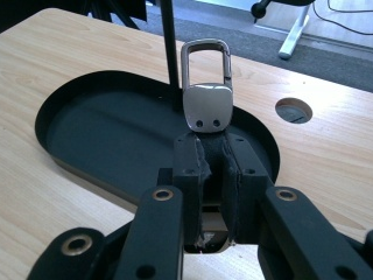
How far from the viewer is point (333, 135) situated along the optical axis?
0.320 metres

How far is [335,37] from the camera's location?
158.5 centimetres

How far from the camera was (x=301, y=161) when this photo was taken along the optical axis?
29.8 centimetres

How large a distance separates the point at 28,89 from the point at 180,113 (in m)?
0.239

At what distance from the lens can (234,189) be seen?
80mm

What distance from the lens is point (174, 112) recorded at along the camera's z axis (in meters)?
0.346

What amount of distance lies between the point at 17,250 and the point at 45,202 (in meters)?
0.050

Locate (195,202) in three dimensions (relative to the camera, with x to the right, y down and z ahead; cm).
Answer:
(0.3, 2.0, 7.9)

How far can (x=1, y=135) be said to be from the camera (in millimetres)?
329

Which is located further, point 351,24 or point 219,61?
point 351,24

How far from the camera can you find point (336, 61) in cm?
145.0

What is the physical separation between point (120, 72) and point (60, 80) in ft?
0.369

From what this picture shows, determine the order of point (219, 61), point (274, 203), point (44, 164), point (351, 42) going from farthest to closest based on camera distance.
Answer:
point (351, 42) → point (219, 61) → point (44, 164) → point (274, 203)

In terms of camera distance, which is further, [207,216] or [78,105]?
[78,105]

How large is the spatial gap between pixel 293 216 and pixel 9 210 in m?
0.301

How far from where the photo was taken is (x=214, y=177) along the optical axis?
0.096m

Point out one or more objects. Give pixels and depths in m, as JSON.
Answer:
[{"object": "thin black post", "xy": [170, 47], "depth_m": 0.261}, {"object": "black oval tray", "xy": [85, 134], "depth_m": 0.326}, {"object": "metal key clip", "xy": [208, 88], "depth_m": 0.108}]

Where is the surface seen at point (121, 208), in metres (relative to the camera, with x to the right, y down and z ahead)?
(-0.068, 0.072, 0.267)
